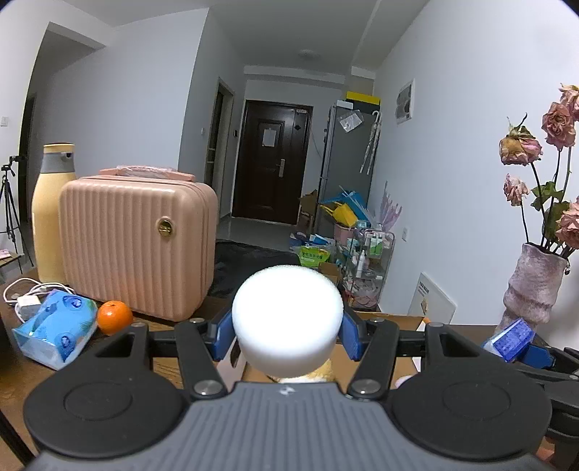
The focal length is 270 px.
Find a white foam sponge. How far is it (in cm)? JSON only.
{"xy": [288, 319], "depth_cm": 11.9}
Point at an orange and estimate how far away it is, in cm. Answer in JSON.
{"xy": [114, 318], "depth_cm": 34.6}
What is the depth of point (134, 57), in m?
2.113
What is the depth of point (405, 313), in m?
1.536
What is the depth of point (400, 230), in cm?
184.7
